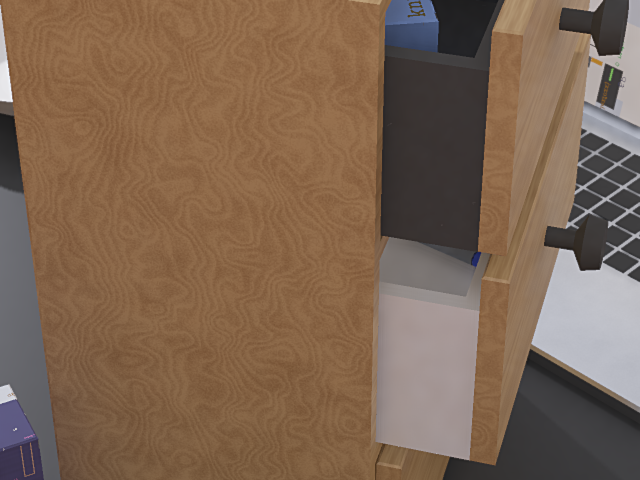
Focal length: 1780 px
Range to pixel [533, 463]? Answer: Approx. 998 mm.
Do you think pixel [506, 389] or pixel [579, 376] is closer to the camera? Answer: Pixel [506, 389].
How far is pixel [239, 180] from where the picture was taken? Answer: Approx. 737 mm.
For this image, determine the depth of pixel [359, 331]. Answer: Approx. 767 mm.
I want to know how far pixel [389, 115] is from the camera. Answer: Approx. 716 mm.
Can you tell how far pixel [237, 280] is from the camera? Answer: Approx. 770 mm.
